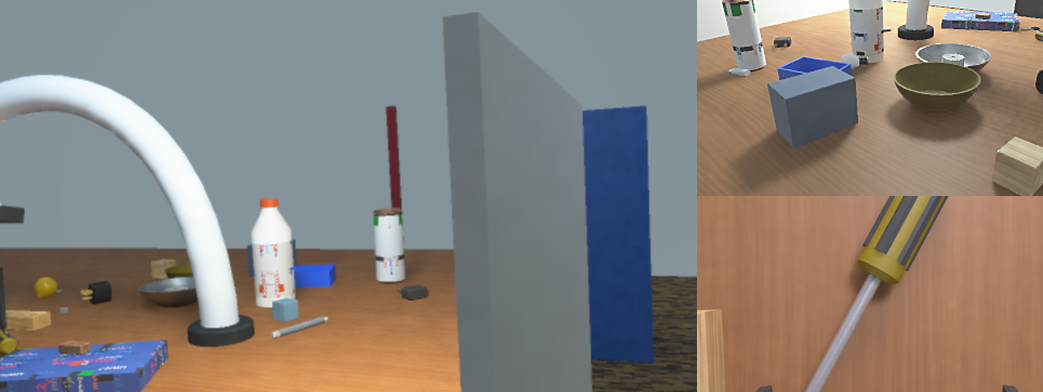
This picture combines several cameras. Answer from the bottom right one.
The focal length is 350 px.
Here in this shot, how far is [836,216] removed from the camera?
16.9cm

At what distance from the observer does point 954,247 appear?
174mm

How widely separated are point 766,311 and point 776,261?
2.4 centimetres

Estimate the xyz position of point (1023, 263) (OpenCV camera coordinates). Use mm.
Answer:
(82, -16, 177)

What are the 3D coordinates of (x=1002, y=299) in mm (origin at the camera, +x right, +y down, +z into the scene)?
(70, 3, 176)

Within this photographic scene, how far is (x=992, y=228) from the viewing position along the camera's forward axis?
17.6 cm

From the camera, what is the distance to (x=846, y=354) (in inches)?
6.69

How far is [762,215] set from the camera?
0.546ft

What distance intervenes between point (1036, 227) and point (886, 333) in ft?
0.32

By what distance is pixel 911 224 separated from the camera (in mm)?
150

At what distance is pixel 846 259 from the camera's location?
17.0cm

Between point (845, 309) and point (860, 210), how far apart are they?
4.9cm

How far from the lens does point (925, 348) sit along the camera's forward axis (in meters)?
0.17

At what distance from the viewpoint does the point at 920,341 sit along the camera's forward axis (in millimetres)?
173

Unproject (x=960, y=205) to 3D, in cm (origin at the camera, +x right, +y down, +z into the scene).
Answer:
(4.7, -4.6, 17.4)
